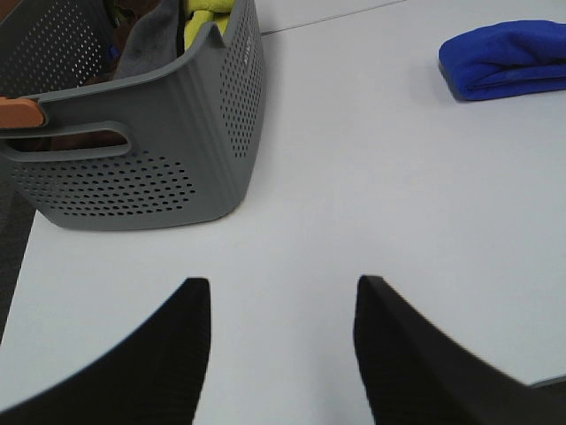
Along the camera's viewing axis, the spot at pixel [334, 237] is 43 cm out.
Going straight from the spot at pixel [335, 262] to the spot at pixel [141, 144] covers 20 cm.
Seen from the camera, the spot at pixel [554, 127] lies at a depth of 47 cm.
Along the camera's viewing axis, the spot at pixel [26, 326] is 42 cm out.
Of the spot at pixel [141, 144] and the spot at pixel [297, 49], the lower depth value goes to the spot at pixel [141, 144].
